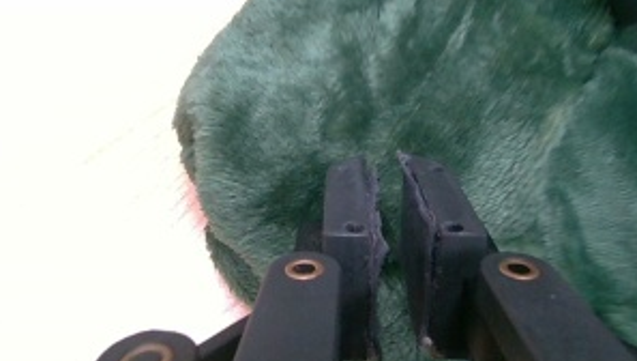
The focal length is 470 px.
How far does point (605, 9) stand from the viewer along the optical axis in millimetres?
160

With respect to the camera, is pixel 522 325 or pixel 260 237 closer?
pixel 522 325

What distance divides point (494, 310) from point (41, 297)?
0.424 ft

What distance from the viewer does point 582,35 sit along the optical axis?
0.527 ft

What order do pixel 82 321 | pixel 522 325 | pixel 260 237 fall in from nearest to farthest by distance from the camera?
pixel 522 325
pixel 260 237
pixel 82 321

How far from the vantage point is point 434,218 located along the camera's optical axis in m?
0.08

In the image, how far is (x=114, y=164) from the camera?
0.16 meters

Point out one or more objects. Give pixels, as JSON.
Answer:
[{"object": "cloth", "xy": [526, 106]}]

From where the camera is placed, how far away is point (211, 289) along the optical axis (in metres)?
0.14

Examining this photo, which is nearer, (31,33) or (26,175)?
(26,175)

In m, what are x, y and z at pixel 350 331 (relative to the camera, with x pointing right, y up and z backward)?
(0.005, -0.025, -0.078)

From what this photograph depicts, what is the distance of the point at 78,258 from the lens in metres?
0.14

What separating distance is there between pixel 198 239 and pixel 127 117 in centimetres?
5.2

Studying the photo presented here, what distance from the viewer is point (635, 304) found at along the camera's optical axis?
0.462ft

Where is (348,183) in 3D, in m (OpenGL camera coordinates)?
(0.006, -0.001, -0.089)

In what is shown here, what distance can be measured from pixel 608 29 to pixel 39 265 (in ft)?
0.67

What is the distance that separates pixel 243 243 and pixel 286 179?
0.075 feet

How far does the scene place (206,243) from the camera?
0.15 meters
